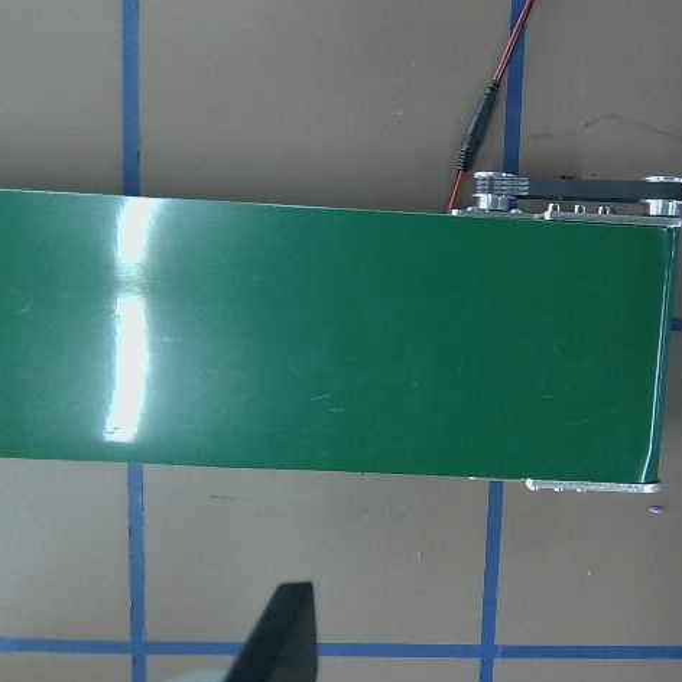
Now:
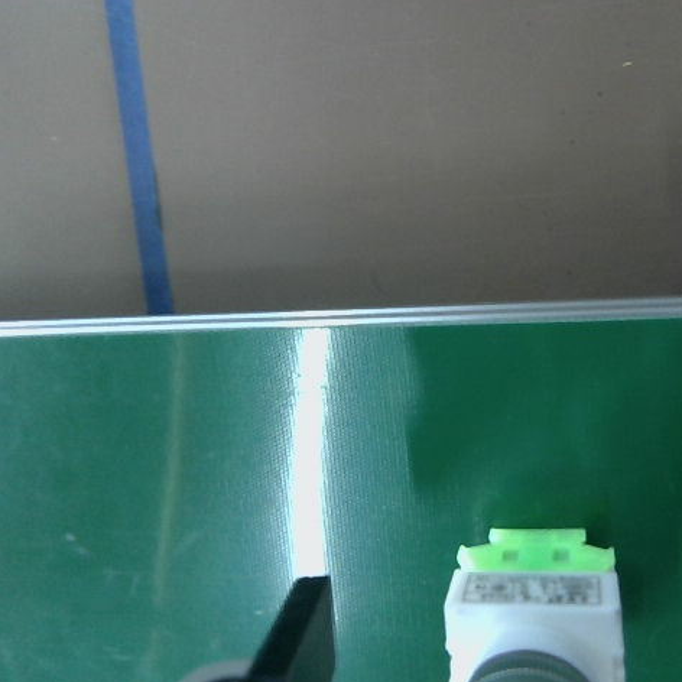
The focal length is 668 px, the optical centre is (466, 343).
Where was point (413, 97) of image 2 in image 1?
[292, 113]
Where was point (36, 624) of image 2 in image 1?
[58, 353]
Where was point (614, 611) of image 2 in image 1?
moved
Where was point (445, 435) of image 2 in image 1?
[292, 260]
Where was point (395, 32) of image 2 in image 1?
[285, 79]
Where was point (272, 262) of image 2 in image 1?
[203, 189]
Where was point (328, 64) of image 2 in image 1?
[247, 89]
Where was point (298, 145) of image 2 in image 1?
[226, 128]
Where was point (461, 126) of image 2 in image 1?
[315, 131]
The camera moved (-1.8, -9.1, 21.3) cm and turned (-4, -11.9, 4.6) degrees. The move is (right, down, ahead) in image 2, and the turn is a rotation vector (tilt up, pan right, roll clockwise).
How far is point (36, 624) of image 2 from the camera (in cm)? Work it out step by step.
Same point in image 1: (58, 353)
Lens distortion: small
Corrected for the turn = (58, 353) rotated by (4, 11.9, -4.6) degrees = (229, 332)
Disparity in y = 332 - 624 = -292 px
Pixels from centre = 332 - 343 = -11 px
Depth = (focal length · move down - pixels from centre · move ahead) / disparity = (668 · (-9.1) - (-11) · 21.3) / (-292) = (-6078.8 - (-234.3)) / (-292) = -5844.5 / (-292) = 20.0 cm
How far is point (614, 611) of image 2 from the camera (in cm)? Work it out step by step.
Same point in image 1: it moved, so can't triangulate
Depth by eye ≈ 14.2 cm
